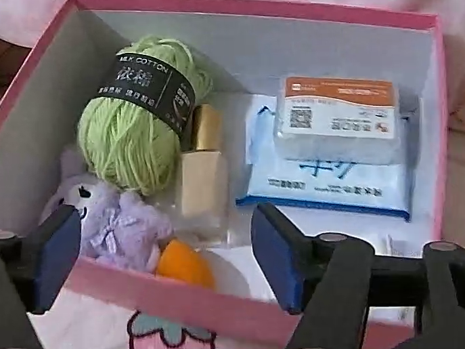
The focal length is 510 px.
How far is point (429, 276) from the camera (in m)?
0.078
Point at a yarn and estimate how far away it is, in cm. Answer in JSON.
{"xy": [126, 145], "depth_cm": 34.1}
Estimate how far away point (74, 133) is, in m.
0.397
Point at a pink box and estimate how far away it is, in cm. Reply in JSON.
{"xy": [250, 44], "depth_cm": 37.2}
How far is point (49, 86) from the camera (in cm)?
37.5
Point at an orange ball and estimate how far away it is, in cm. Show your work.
Location: (183, 264)
Opposite edges: (161, 255), (210, 268)
Apparent size = sqrt((210 - 161)^2 + (268 - 255)^2) = 51 px
True size: about 3.2 cm
Distance = focal length * true size / apparent size = 510 * 3.2 / 51 = 32.0 cm
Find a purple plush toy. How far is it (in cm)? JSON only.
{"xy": [122, 233], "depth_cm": 32.8}
